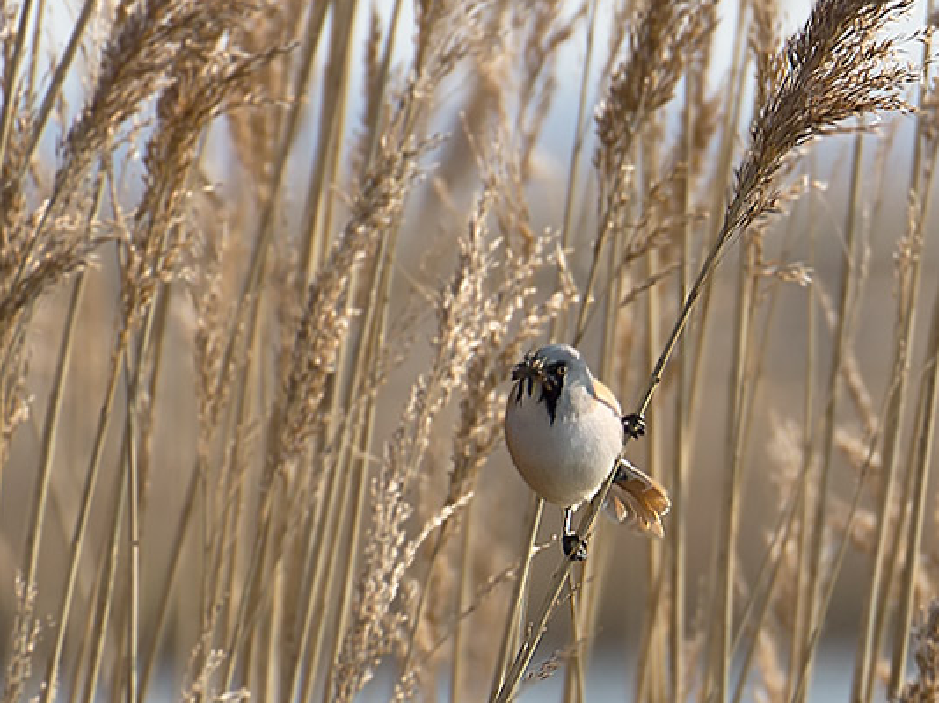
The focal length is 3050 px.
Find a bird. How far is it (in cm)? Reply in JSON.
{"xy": [577, 442], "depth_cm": 114.2}
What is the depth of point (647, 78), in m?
1.213
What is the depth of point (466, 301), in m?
1.196
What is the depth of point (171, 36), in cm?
114.8
